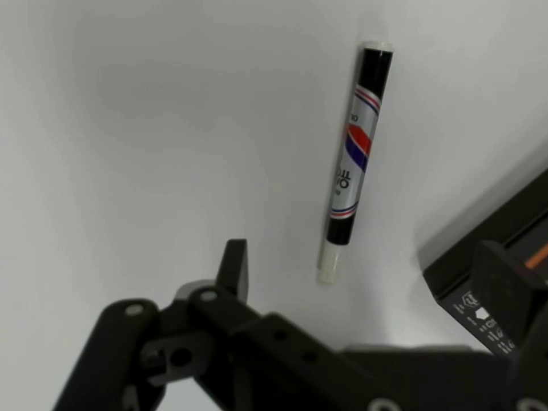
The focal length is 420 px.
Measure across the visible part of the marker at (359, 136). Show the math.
Physical size: about 14.6 cm
Edges: (329, 283), (379, 43)
Apparent size = sqrt((379 - 329)^2 + (283 - 43)^2) = 245 px
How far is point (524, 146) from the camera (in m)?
0.24
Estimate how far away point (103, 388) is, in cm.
8.2
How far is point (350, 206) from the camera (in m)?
0.25
